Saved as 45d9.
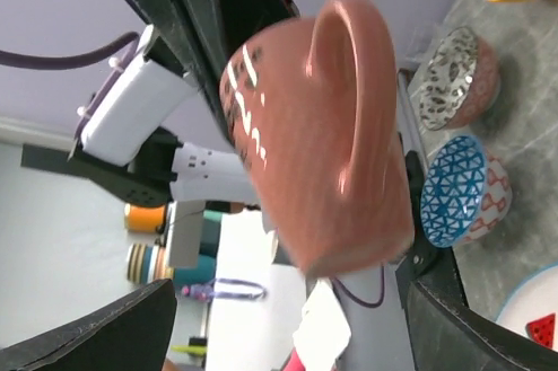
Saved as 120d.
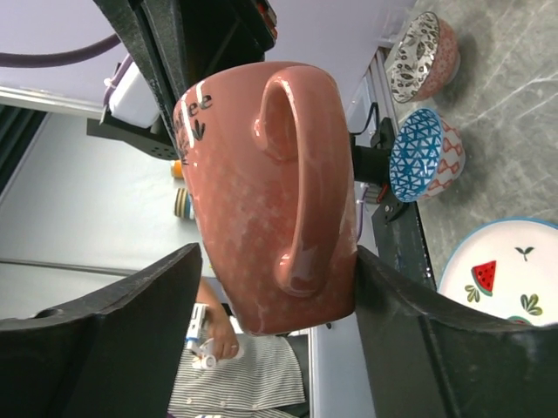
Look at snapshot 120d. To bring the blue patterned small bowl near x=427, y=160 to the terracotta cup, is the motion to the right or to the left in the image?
left
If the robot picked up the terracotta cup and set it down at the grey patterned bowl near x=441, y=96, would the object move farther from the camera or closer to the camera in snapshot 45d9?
farther
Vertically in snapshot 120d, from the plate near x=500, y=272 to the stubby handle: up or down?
up
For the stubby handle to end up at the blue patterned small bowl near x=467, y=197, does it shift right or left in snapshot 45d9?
right
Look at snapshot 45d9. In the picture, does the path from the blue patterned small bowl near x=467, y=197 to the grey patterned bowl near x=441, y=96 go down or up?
up
